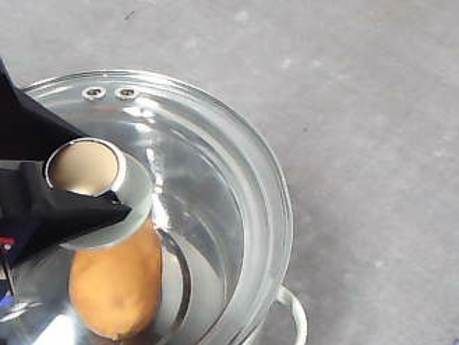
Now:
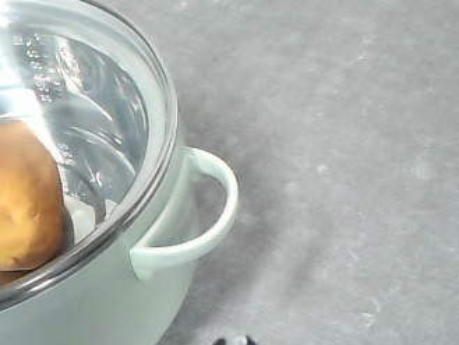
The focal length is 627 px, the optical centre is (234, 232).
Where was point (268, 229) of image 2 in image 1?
[321, 315]
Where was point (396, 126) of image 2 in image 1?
[454, 235]
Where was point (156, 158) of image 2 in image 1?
[248, 303]
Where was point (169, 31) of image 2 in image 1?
[270, 90]
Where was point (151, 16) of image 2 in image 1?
[256, 70]
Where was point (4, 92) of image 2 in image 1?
hidden
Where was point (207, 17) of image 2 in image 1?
[306, 81]
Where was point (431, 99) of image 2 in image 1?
out of view
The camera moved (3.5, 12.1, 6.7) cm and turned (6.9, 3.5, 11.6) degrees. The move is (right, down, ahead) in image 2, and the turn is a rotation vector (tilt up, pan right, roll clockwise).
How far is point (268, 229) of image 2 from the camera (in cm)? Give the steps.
In image 1: (321, 315)
Lens distortion: small
Corrected for the turn = (321, 315) rotated by (-6.9, -3.5, -11.6) degrees = (307, 376)
Parallax in y = 376 - 229 = 147 px
Pixels from centre = 376 - 232 = 144 px
Depth = (focal length * move down - pixels from centre * move ahead) / parallax = (627 * 12.1 - 144 * 6.7) / 147 = (7586.7 - 964.8) / 147 = 6621.9 / 147 = 45.0 cm
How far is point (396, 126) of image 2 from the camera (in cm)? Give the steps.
In image 1: (454, 235)
Lens distortion: small
Corrected for the turn = (454, 235) rotated by (-6.9, -3.5, -11.6) degrees = (417, 270)
Parallax in y = 270 - 126 = 144 px
Pixels from centre = 270 - 232 = 38 px
Depth = (focal length * move down - pixels from centre * move ahead) / parallax = (627 * 12.1 - 38 * 6.7) / 144 = (7586.7 - 254.6) / 144 = 7332.1 / 144 = 50.9 cm
